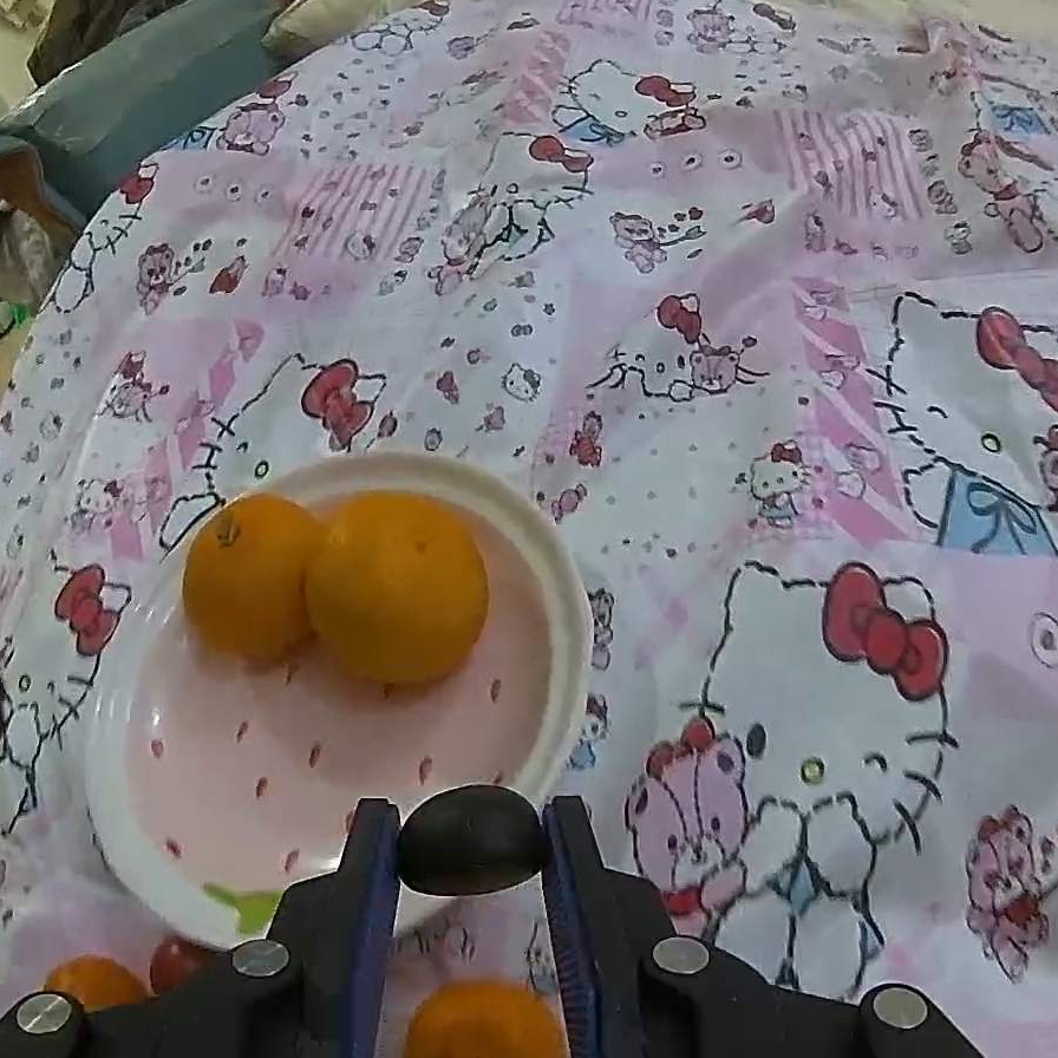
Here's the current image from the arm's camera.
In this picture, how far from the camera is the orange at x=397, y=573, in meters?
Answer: I'd say 0.227 meters.
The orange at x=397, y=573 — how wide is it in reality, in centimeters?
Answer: I'd put it at 6.1 centimeters.
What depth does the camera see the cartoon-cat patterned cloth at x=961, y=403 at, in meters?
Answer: Roughly 0.225 meters.
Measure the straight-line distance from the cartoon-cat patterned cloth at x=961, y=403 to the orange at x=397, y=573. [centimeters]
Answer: Approximately 22.5 centimeters.
